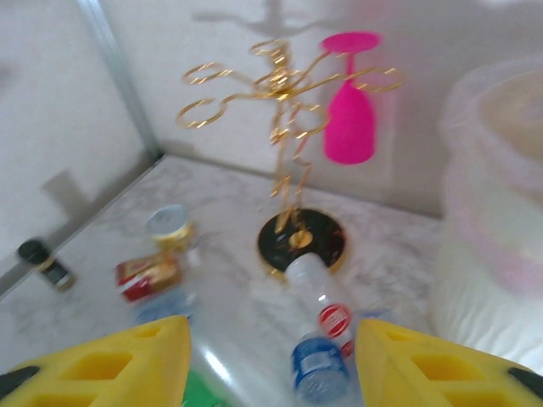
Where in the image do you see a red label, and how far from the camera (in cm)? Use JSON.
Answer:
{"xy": [335, 320], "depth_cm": 42.1}

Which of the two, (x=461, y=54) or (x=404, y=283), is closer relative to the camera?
(x=461, y=54)

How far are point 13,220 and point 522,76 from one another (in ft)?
2.708

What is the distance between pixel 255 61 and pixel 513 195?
47.7cm

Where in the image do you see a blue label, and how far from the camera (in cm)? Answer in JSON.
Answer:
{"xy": [315, 366], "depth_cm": 36.9}

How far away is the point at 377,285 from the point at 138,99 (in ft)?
2.239

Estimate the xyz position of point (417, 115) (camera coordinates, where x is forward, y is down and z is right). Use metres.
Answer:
(0.506, -0.138, 0.222)

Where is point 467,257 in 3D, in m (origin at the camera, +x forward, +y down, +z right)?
(0.280, 0.043, 0.166)

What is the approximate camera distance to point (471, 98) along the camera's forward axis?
289 mm

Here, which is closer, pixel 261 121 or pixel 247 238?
pixel 247 238

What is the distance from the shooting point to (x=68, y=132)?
69.9 cm

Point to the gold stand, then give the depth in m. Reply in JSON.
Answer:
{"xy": [301, 242], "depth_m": 0.564}

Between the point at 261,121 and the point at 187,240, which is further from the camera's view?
the point at 261,121

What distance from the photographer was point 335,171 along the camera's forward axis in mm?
659

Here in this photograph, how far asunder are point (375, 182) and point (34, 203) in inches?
26.80

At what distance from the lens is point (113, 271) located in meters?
0.603

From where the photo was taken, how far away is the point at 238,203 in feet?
2.271

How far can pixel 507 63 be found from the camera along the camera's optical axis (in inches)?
12.68

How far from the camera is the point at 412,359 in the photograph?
0.068 m

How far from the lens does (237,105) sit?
668 millimetres
